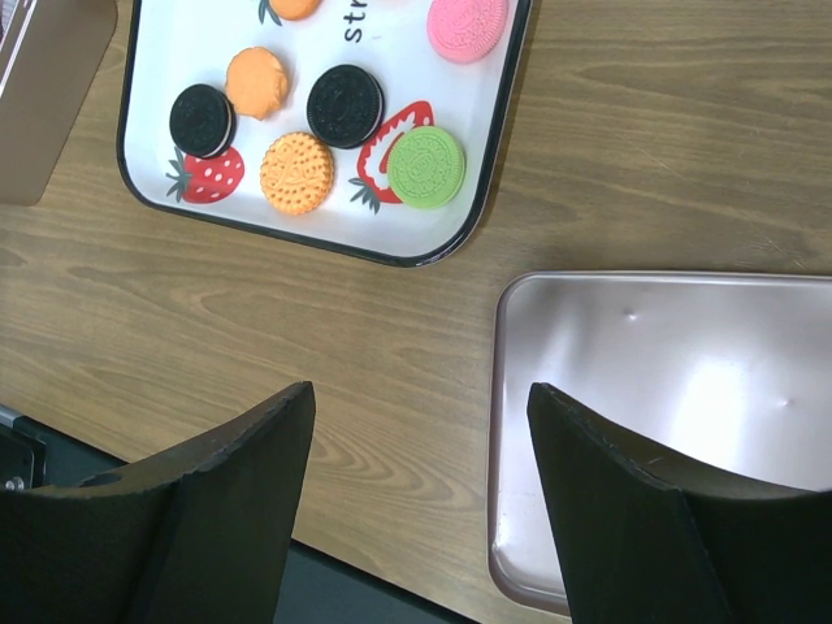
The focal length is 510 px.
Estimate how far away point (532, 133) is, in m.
0.271
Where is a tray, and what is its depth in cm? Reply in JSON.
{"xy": [183, 39], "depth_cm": 34.0}
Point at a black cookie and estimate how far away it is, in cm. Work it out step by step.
Pixel: (345, 109)
Endpoints: (333, 146), (359, 67)
Span in the image = sqrt((359 - 333)^2 + (146 - 67)^2) = 83 px
Real span ≈ 4.6 cm
Distance = focal length * real span / span in the image = 510 * 4.6 / 83 = 28.3 cm
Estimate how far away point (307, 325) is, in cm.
32.8
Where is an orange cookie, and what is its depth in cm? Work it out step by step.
Pixel: (299, 169)
Endpoints: (297, 133), (297, 213)
Span in the image = 213 - 133 = 80 px
Real span ≈ 4.8 cm
Distance = focal length * real span / span in the image = 510 * 4.8 / 80 = 30.6 cm
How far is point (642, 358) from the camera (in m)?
0.259
